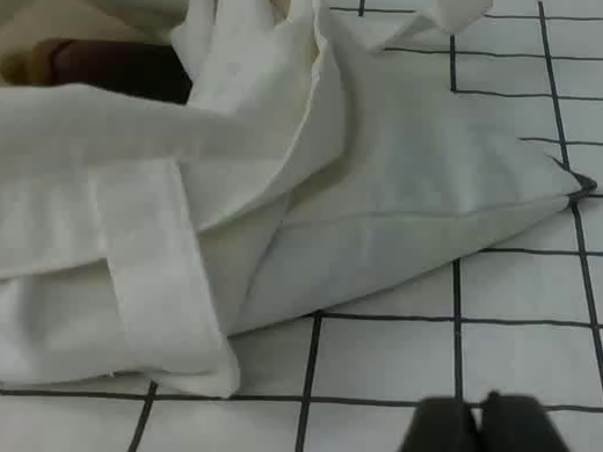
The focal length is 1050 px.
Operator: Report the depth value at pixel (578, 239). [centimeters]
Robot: ~38.6 centimeters.
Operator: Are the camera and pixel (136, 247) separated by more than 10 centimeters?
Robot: Yes.
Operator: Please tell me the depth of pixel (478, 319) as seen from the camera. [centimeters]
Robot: ~35.2 centimeters.
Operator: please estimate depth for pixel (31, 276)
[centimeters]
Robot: ~29.0 centimeters.
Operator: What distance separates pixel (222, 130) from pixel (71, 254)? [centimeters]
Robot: ~5.3 centimeters.
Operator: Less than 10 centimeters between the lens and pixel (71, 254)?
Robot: No.
